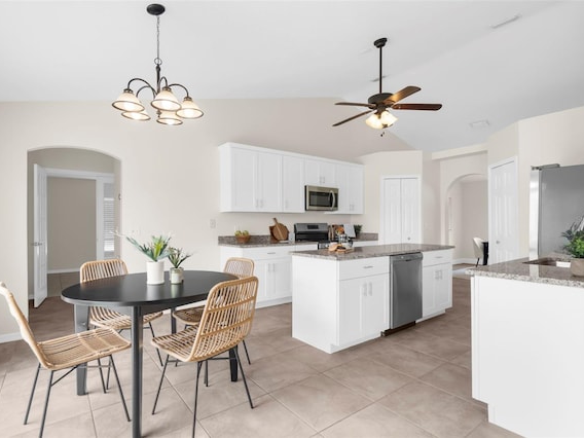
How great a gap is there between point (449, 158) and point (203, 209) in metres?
5.00

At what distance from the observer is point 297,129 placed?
5.52 m

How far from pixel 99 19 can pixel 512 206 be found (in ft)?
17.4

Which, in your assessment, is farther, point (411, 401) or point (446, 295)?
point (446, 295)

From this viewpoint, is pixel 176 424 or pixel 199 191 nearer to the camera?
pixel 176 424

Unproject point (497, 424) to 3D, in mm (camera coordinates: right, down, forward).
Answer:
(1174, 1175, 1897)

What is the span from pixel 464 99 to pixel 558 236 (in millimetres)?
3013

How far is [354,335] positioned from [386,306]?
0.51 metres

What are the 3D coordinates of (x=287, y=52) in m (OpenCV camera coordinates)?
(-0.05, -1.86, 3.64)

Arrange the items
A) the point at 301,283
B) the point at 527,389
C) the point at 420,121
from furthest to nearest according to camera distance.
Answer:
the point at 420,121 > the point at 301,283 > the point at 527,389

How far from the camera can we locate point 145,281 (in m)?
2.40

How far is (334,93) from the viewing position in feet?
18.2

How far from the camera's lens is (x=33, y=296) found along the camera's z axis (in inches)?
192

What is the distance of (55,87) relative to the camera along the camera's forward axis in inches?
128

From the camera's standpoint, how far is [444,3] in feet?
10.1

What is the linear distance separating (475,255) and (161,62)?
8850 millimetres

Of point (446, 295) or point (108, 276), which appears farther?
point (446, 295)

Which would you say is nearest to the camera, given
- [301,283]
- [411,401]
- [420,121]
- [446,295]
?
[411,401]

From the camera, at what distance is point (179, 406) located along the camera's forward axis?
210 cm

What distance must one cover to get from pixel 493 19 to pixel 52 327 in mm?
5930

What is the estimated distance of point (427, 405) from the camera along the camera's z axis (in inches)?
84.1

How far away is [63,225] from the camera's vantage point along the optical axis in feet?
22.3

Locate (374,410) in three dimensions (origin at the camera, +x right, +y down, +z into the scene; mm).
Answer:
(521, 1209, 2069)
